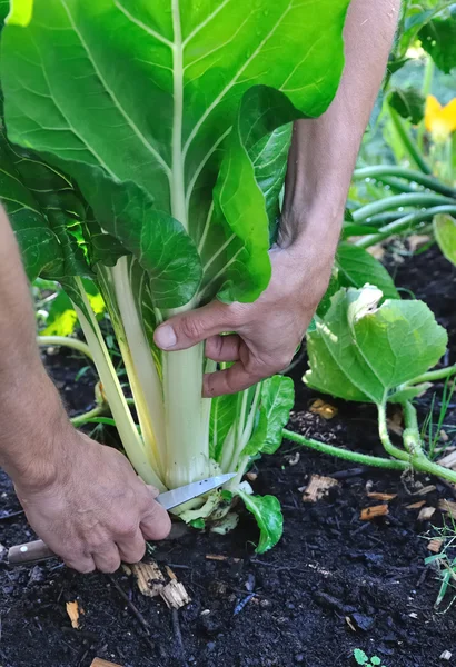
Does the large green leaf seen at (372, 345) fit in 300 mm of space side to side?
Yes

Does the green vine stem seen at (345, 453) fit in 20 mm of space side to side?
Yes

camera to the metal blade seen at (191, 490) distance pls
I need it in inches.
About 40.0 in

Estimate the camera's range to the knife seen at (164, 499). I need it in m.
About 1.015 m

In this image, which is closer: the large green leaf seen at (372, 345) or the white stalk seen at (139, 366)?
The white stalk

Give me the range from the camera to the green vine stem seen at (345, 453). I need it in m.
About 1.127 m

